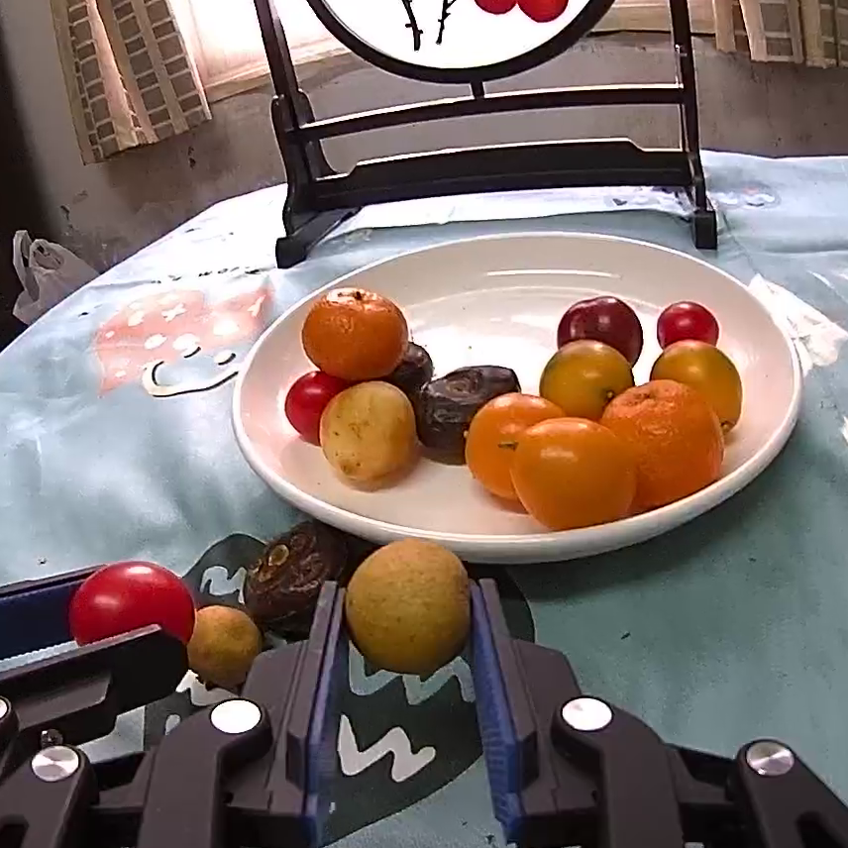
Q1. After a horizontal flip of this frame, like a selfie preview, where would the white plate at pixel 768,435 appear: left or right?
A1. Left.

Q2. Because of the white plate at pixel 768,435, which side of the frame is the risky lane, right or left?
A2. Right.

